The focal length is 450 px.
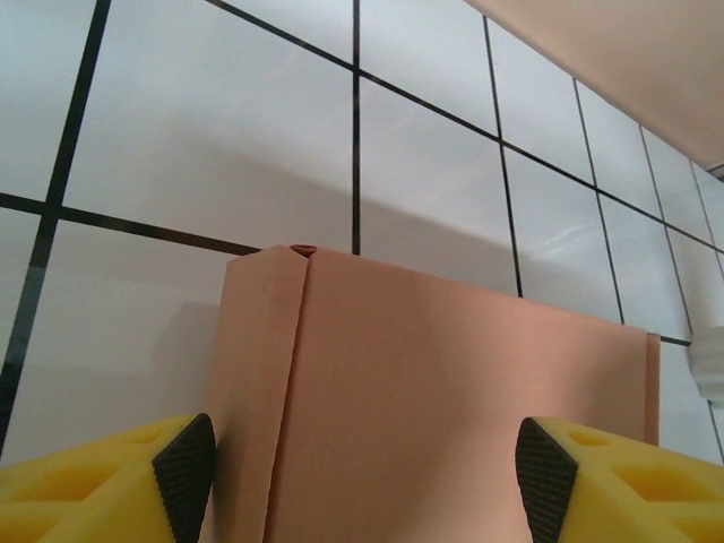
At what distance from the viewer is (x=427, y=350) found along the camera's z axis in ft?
0.35

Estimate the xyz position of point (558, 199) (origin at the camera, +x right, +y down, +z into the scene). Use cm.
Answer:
(12.3, -4.6, 27.6)

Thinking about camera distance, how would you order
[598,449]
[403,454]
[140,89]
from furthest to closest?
[140,89] > [403,454] > [598,449]

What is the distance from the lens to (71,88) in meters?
0.13

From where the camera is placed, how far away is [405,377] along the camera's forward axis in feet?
0.34

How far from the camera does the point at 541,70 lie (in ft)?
1.03

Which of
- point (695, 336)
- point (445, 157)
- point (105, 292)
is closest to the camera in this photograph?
point (105, 292)

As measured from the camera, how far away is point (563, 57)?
13.84 inches

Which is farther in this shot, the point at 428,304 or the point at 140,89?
the point at 140,89

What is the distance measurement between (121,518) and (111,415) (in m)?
0.06

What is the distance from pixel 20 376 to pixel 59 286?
0.02 metres

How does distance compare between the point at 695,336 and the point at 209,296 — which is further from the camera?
the point at 695,336

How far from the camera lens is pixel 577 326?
14.6 cm

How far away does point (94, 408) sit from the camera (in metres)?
0.12

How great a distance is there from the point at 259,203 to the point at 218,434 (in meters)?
0.09

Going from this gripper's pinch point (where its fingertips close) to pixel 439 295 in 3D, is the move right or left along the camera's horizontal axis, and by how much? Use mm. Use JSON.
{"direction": "right", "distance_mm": 19}

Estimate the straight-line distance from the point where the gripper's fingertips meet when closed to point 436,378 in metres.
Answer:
0.02

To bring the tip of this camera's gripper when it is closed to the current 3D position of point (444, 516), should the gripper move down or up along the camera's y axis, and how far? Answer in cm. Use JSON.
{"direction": "down", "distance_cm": 2.4}

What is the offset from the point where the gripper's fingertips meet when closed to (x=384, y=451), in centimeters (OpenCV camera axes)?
(0.4, 0.5, 0.4)

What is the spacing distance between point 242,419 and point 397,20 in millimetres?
223

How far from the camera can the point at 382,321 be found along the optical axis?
102 mm

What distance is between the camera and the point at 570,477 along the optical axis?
0.234 feet

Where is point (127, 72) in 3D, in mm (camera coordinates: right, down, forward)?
(-76, -66, 145)

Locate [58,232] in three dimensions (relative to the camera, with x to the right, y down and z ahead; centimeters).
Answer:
(-8.3, -1.1, 12.1)

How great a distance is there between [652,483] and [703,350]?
12.22 inches

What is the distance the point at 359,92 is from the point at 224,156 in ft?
0.26

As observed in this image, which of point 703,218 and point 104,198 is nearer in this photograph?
point 104,198
